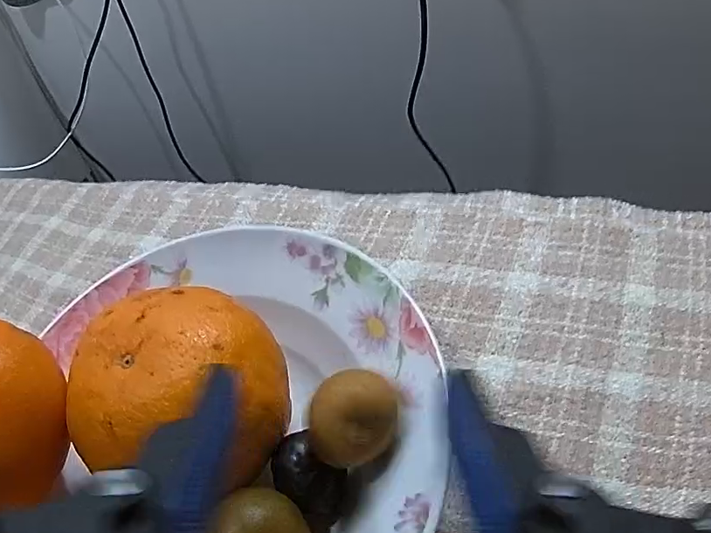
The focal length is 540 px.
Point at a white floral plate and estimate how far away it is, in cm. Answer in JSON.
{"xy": [333, 309], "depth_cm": 18.4}
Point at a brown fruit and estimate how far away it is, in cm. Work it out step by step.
Location: (353, 416)
Edges: (308, 418), (397, 418)
Apparent size = 397 - 308 = 89 px
Actual size ~ 2.4 cm
Depth = focal length * actual size / apparent size = 540 * 2.4 / 89 = 14.6 cm
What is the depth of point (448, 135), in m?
0.40
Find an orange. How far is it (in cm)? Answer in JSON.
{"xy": [144, 356], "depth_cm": 13.8}
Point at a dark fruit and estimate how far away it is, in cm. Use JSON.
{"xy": [304, 479], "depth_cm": 13.9}
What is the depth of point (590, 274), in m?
0.19
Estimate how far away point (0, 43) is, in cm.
50.1
